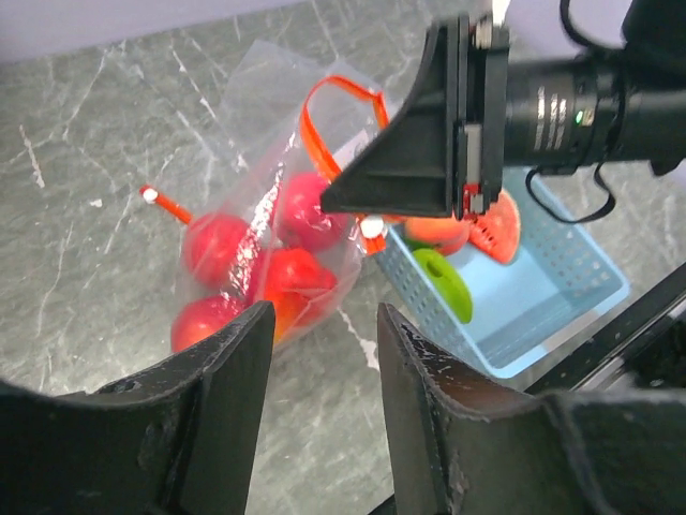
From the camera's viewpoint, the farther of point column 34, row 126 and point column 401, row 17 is point column 401, row 17.
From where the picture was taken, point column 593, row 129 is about 0.207 m away.
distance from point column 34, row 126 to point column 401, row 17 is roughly 0.614 m
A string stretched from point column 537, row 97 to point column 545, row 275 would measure 0.379 m.
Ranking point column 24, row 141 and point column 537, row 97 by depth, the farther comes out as point column 24, row 141.
